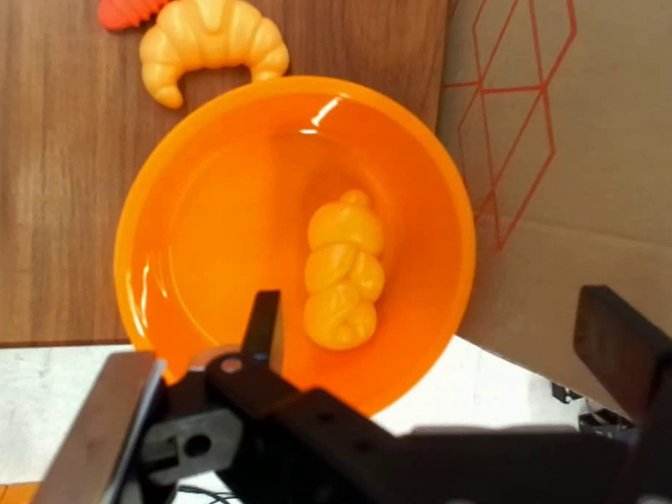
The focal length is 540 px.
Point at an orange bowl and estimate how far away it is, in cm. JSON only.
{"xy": [298, 138], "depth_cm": 27.0}
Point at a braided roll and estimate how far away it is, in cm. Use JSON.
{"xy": [344, 277], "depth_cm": 26.2}
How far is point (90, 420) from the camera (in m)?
0.095
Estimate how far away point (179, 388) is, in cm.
11.3
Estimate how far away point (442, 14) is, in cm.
28.1
